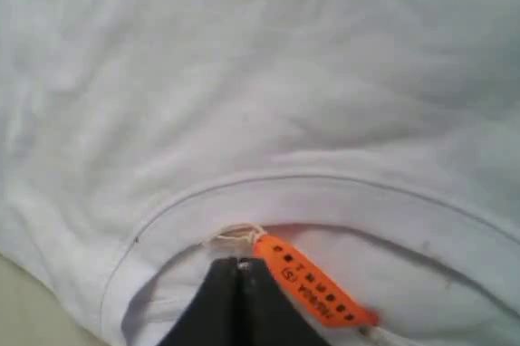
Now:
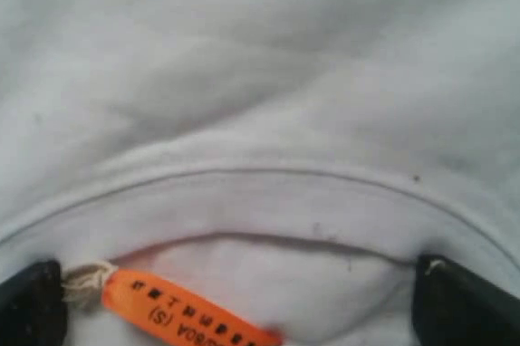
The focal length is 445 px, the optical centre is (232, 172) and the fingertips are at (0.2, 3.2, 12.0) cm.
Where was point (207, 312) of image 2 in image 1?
[323, 283]
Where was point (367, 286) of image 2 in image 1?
[459, 307]
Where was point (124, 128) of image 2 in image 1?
[297, 135]
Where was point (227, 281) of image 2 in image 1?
[345, 266]
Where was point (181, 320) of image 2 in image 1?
[303, 281]
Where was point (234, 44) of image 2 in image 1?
[391, 93]
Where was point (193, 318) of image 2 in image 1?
[312, 283]
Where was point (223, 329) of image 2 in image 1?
[331, 298]
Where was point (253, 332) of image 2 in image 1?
[354, 308]
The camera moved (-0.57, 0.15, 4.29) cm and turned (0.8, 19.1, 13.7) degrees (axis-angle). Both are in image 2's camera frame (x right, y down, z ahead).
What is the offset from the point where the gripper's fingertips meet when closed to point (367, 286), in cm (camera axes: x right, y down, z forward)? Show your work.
Match in image 1: (459, 307)
Lens distortion: small
Corrected for the turn = (459, 307) rotated by (-0.8, -19.1, -13.7) degrees = (318, 264)
Shift in x = 318 − 367 = -49 px
Pixels from centre = 318 − 232 = 86 px
Depth = (focal length × move right − pixels from centre × move ahead) / shift = (445 × (-0.57) − 86 × 4.29) / (-49) = (-253.65 − 368.94) / (-49) = -622.59 / (-49) = 12.7 cm
Right of the camera = (x − centre x) × depth / focal length = (367 − 232) × 12.7 / 445 = 3.9 cm
Down from the camera = (y − centre y) × depth / focal length = (286 − 172) × 12.7 / 445 = 3.3 cm
From the fingertips = (right, down, depth) − fingertips = (3.9, 3.3, 12.7) − (0.2, 3.2, 12.0) = (3.7, 0.1, 0.7) cm
Is that point where the fingertips would close? maybe
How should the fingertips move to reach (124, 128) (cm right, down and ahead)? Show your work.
Match in image 1: (297, 135)
Lens distortion: small
Corrected for the turn = (297, 135) rotated by (-0.8, -19.1, -13.7) degrees = (139, 144)
Shift in y = 144 − 128 = 16 px
Pixels from centre = 144 − 172 = -28 px
Depth = (focal length × move down − pixels from centre × move ahead) / shift = (445 × 0.15 − (-28) × 4.29) / 16 = (66.75 − (-120.12)) / 16 = 186.87 / 16 = 11.7 cm
Right of the camera = (x − centre x) × depth / focal length = (124 − 232) × 11.7 / 445 = -2.8 cm
Down from the camera = (y − centre y) × depth / focal length = (128 − 172) × 11.7 / 445 = -1.2 cm
From the fingertips = (right, down, depth) − fingertips = (-2.8, -1.2, 11.7) − (0.2, 3.2, 12.0) = (-3.0, -4.4, -0.3) cm
Is that point where the fingertips would close? no
